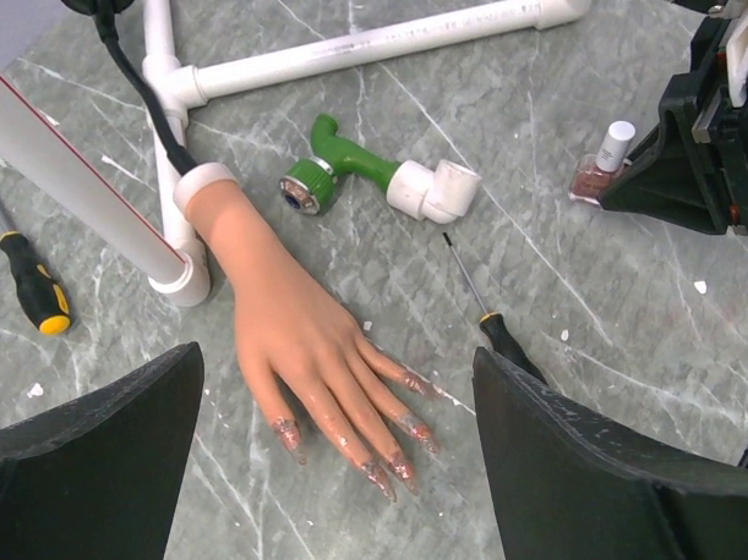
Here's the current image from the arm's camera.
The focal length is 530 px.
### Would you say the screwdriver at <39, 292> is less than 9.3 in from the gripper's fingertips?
No.

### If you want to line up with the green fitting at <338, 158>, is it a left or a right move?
left

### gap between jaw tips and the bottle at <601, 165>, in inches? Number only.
10.7

